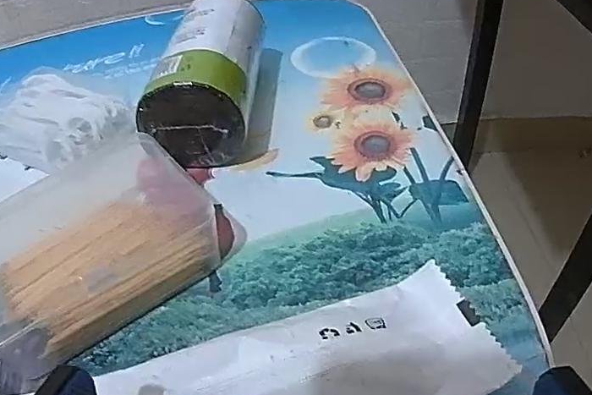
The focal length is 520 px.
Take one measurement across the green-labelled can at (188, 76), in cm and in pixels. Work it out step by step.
Actual size ≈ 4.4 cm
Opposite edges: (153, 70), (254, 89)
Size in pixels = √((254 - 153)² + (89 - 70)²) = 103 px
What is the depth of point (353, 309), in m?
0.163
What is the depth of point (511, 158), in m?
1.071
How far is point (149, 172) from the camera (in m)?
0.177
